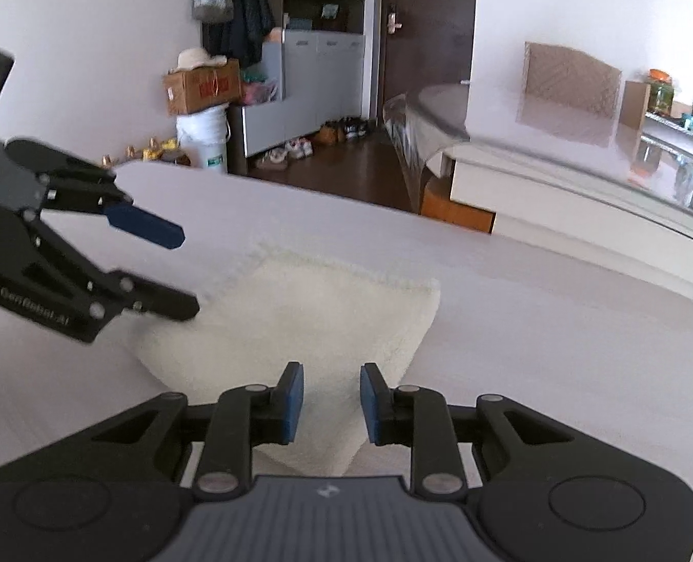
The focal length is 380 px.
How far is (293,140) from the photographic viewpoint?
8.428ft

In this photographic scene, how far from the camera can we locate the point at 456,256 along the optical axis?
31.4 centimetres

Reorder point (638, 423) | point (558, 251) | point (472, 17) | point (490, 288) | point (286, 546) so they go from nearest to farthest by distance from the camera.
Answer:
point (286, 546) < point (638, 423) < point (490, 288) < point (558, 251) < point (472, 17)

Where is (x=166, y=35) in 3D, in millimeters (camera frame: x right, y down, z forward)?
(-1000, -1410, 1655)

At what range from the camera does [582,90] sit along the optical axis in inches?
45.78

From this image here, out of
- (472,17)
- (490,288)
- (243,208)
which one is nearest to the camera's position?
(490,288)

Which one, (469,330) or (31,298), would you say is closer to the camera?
(31,298)

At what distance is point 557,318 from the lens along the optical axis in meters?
0.25

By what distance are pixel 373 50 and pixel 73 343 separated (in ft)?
11.60

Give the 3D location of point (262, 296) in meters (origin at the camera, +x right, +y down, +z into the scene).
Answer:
(-0.050, 0.009, 0.223)

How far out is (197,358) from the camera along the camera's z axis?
0.611ft

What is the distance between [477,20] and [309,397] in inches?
71.83

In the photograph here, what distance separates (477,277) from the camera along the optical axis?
11.39 inches

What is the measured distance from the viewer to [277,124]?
234.9 centimetres

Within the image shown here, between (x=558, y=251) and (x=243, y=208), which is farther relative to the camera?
(x=243, y=208)

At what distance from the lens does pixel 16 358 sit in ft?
0.60

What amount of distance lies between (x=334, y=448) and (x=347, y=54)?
3274 mm

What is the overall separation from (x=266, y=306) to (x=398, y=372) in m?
0.09

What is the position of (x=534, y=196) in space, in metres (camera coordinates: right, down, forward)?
(0.168, -0.074, 0.303)

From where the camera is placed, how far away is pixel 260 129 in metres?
2.22

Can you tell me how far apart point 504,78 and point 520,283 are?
1.59 m

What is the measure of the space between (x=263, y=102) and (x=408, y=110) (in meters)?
2.03

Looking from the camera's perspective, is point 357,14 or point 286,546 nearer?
point 286,546
